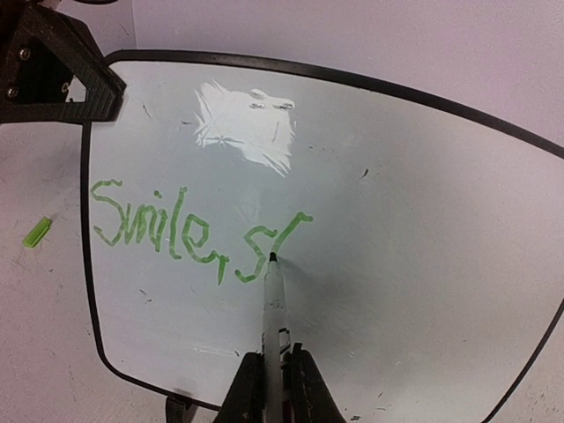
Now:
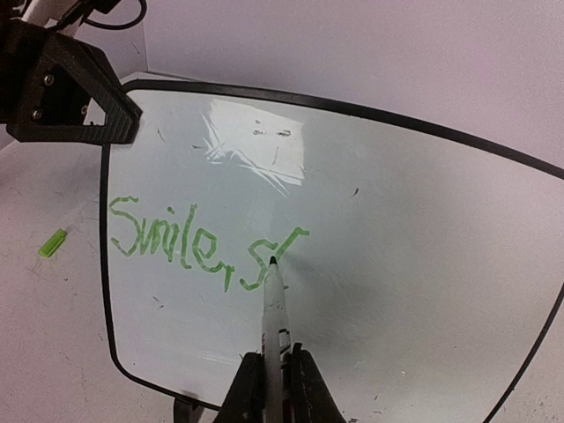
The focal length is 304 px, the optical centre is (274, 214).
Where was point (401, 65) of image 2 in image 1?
[397, 47]
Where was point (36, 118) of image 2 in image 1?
[11, 97]
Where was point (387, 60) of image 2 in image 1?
[382, 42]
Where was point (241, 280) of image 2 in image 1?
[237, 271]
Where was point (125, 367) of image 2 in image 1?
[113, 363]
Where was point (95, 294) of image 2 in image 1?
[81, 286]
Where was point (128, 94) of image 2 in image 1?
[111, 67]
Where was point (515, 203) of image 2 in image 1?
[529, 189]
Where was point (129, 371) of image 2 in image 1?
[117, 368]
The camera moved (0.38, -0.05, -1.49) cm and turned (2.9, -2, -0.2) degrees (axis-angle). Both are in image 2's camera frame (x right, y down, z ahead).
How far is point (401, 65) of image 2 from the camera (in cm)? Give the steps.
In image 1: (397, 47)
Lens distortion: too large to triangulate
Estimated depth: about 48.7 cm
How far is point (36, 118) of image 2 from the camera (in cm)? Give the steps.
In image 1: (11, 97)
Lens distortion: too large to triangulate
Estimated depth: about 13.1 cm
